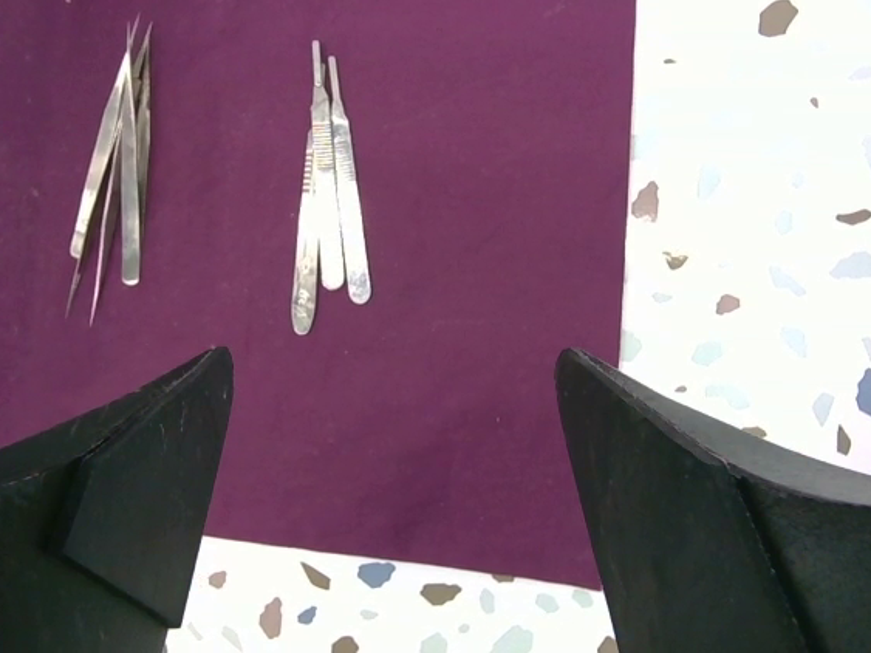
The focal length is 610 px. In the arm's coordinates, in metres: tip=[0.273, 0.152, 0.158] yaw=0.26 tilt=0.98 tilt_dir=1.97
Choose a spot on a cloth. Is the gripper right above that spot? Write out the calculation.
Cloth: at (395, 432)
Spot straight below the gripper: (456, 355)
Error right in the picture ≈ -0.029 m
Error up in the picture ≈ -0.037 m
Picture right, in the arm's axes = (cos(yaw), sin(yaw)) = (cos(0.26), sin(0.26)) = (0.966, 0.257)
Picture up, in the arm's axes = (-sin(yaw), cos(yaw)) = (-0.257, 0.966)
Move = error right · picture right + error up · picture up = -0.029 · (0.966, 0.257) + (-0.037) · (-0.257, 0.966) = (-0.019, -0.043) m
New position = tip + move = (0.273, 0.152) + (-0.019, -0.043) = (0.254, 0.109) m
Distance to move = √((-0.019)² + (-0.043)²) = 0.047 m
Lined up (within 0.02 m)? 0.047 ≥ 0.02, so no
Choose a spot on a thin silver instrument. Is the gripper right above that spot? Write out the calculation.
Thin silver instrument: at (350, 212)
Spot straight below the gripper: (456, 355)
Error right in the picture ≈ -0.050 m
Error up in the picture ≈ 0.069 m
Picture right, in the arm's axes = (cos(yaw), sin(yaw)) = (cos(0.26), sin(0.26)) = (0.966, 0.257)
Picture up, in the arm's axes = (-sin(yaw), cos(yaw)) = (-0.257, 0.966)
Move = error right · picture right + error up · picture up = -0.050 · (0.966, 0.257) + 0.069 · (-0.257, 0.966) = (-0.066, 0.054) m
New position = tip + move = (0.273, 0.152) + (-0.066, 0.054) = (0.207, 0.206) m
Distance to move = √((-0.066)² + 0.054²) = 0.085 m
Lined up (within 0.02 m)? 0.085 ≥ 0.02, so no
